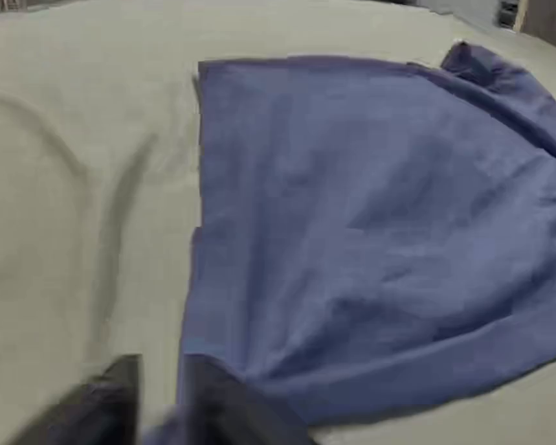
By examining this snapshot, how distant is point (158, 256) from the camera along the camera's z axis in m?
0.229

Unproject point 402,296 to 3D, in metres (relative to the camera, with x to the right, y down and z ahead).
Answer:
(0.078, 0.044, 0.220)

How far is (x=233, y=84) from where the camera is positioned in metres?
0.391

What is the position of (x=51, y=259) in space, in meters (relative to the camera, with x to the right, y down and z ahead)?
(-0.148, 0.027, 0.211)

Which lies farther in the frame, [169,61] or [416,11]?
[416,11]

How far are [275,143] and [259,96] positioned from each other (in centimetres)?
8.5

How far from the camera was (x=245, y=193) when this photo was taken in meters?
0.275

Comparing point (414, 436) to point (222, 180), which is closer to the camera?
point (414, 436)

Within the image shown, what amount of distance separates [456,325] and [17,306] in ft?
0.892

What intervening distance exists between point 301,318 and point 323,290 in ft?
0.073

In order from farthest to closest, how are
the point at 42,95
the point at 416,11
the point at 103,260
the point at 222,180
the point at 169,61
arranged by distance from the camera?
the point at 416,11
the point at 169,61
the point at 42,95
the point at 222,180
the point at 103,260

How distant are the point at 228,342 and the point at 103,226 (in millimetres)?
124

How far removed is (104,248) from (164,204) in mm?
58

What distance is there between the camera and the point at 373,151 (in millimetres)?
322

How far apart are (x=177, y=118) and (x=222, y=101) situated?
51mm

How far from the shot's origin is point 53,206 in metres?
0.245

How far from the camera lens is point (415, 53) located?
2.071 ft

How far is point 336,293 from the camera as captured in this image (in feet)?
0.709

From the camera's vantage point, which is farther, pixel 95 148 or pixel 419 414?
pixel 95 148

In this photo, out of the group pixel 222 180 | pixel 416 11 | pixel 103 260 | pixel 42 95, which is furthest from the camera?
pixel 416 11

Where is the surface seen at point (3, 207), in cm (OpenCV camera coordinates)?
(-21.6, -1.0, 23.5)

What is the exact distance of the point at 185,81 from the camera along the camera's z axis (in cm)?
42.4

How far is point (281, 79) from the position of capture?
1.340 feet
